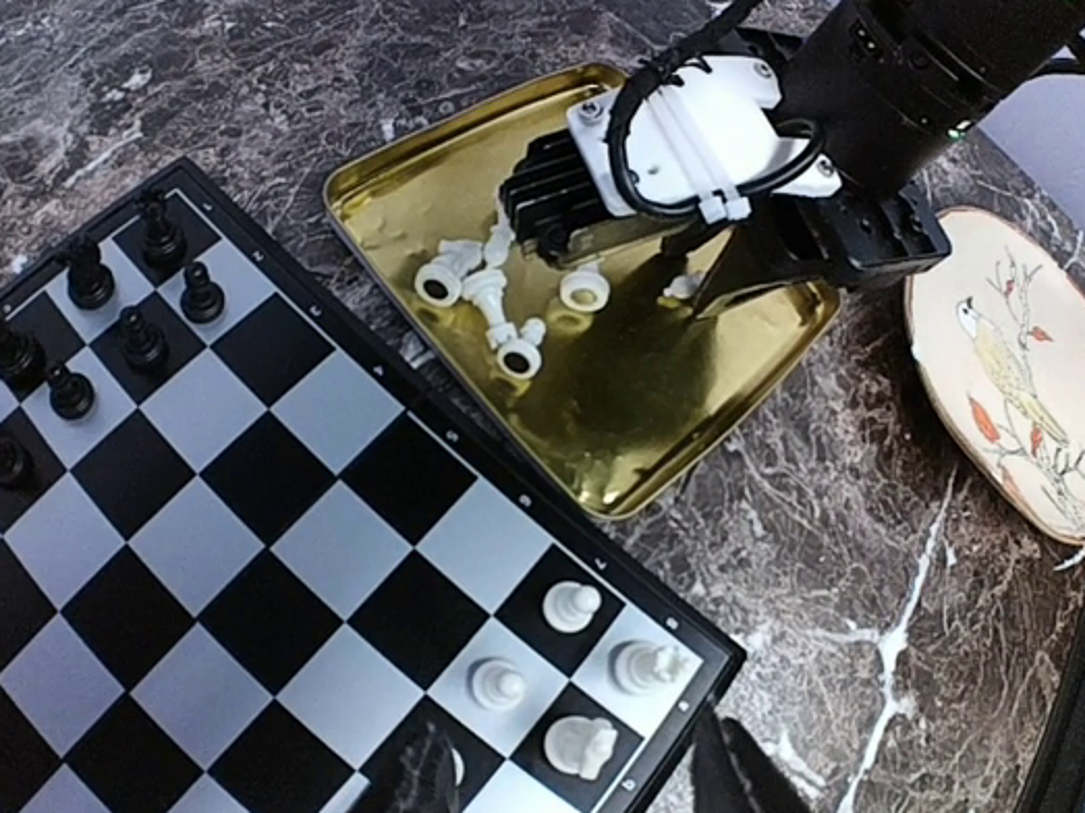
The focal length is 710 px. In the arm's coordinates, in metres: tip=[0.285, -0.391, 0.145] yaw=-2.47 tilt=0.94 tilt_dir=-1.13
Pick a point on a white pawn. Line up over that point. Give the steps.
White pawn: pixel (579, 743)
Going straight down, the gripper lands at: (451, 736)
Error right in the image ≈ 0.033 m
Error up in the image ≈ -0.002 m
Image right, in the arm's axes = (cos(yaw), sin(yaw)) = (cos(-2.47), sin(-2.47)) = (-0.783, -0.622)
Image up, in the arm's axes = (-sin(yaw), cos(yaw)) = (0.622, -0.783)
Move = error right · image right + error up · image up = 0.033 · (-0.783, -0.622) + (-0.002) · (0.622, -0.783) = (-0.027, -0.019) m
New position = tip + move = (0.285, -0.391) + (-0.027, -0.019) = (0.258, -0.410) m
Length of the move = √((-0.027)² + (-0.019)²) = 0.033 m
Already lined up (within 0.02 m)? 0.033 ≥ 0.02, so no
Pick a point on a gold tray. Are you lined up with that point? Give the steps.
Gold tray: pixel (644, 386)
Going straight down, the gripper lands at: (451, 736)
Error right in the image ≈ 0.070 m
Error up in the image ≈ 0.130 m
Image right, in the arm's axes = (cos(yaw), sin(yaw)) = (cos(-2.47), sin(-2.47)) = (-0.783, -0.622)
Image up, in the arm's axes = (-sin(yaw), cos(yaw)) = (0.622, -0.783)
Move = error right · image right + error up · image up = 0.070 · (-0.783, -0.622) + 0.130 · (0.622, -0.783) = (0.026, -0.145) m
New position = tip + move = (0.285, -0.391) + (0.026, -0.145) = (0.311, -0.536) m
Length of the move = √(0.026² + (-0.145)²) = 0.147 m
Lined up (within 0.02 m)? 0.147 ≥ 0.02, so no
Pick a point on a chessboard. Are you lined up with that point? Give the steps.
Chessboard: pixel (218, 556)
Going straight down, the gripper lands at: (451, 736)
Error right in the image ≈ -0.074 m
Error up in the image ≈ 0.048 m
Image right, in the arm's axes = (cos(yaw), sin(yaw)) = (cos(-2.47), sin(-2.47)) = (-0.783, -0.622)
Image up, in the arm's axes = (-sin(yaw), cos(yaw)) = (0.622, -0.783)
Move = error right · image right + error up · image up = -0.074 · (-0.783, -0.622) + 0.048 · (0.622, -0.783) = (0.088, 0.008) m
New position = tip + move = (0.285, -0.391) + (0.088, 0.008) = (0.373, -0.383) m
Length of the move = √(0.088² + 0.008²) = 0.088 m
Lined up (within 0.02 m)? 0.088 ≥ 0.02, so no
